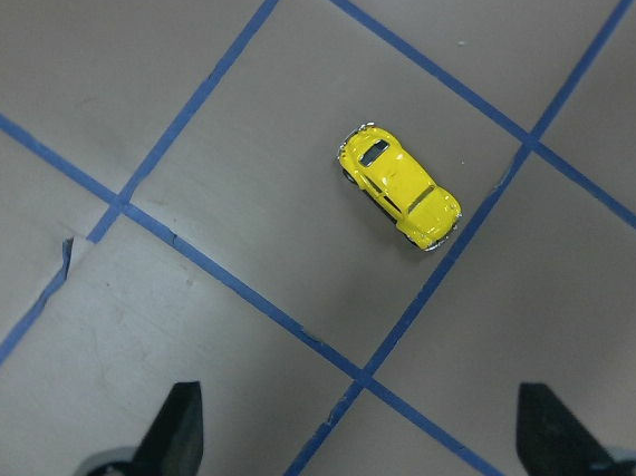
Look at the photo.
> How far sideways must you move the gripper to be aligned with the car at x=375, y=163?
Lining my fingers up with the car at x=375, y=163 takes a sideways move of 3.2 centimeters right.
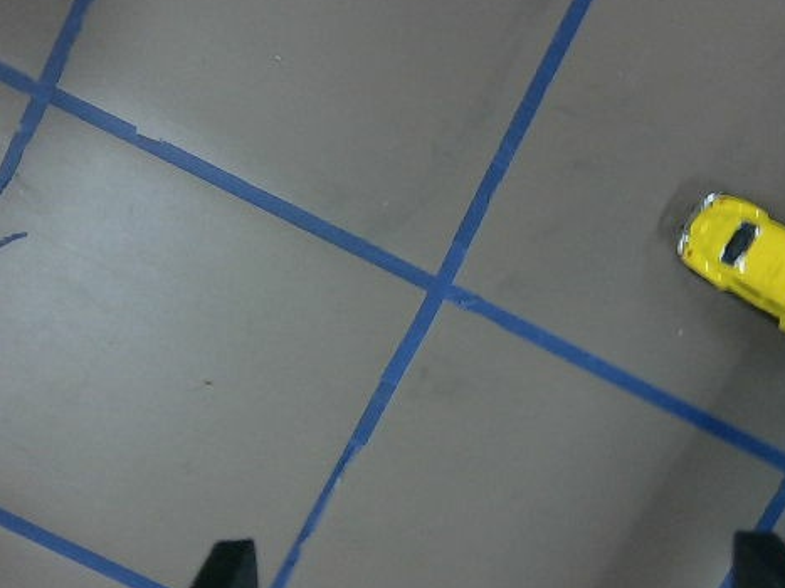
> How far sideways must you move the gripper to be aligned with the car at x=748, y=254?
Lining my fingers up with the car at x=748, y=254 takes a sideways move of 15.5 centimeters right.
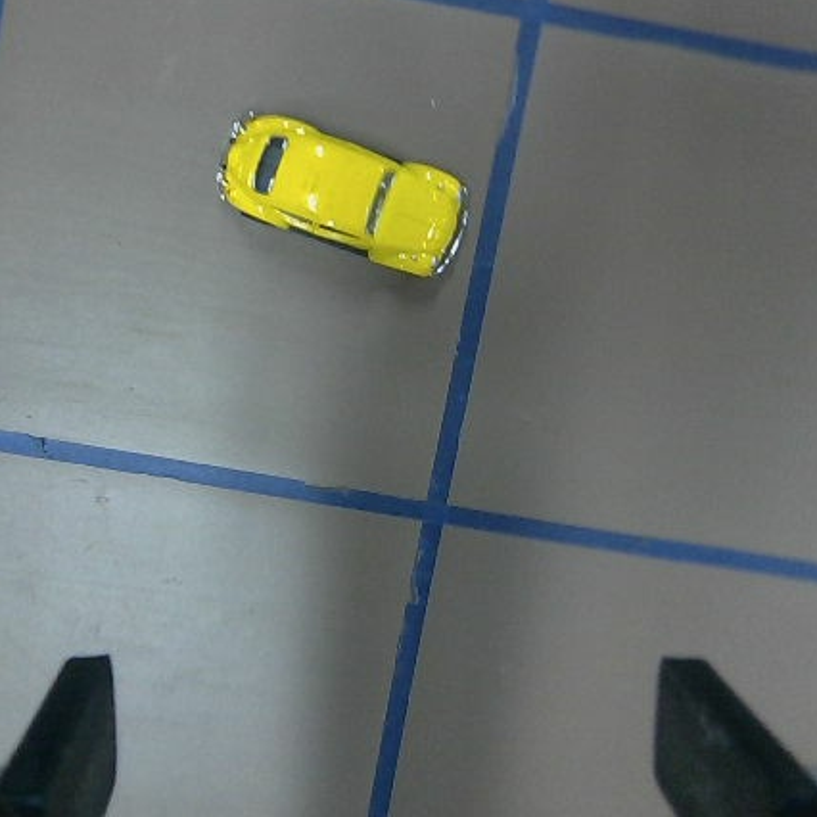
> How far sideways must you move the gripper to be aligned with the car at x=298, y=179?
Lining my fingers up with the car at x=298, y=179 takes a sideways move of 2.1 centimeters left.
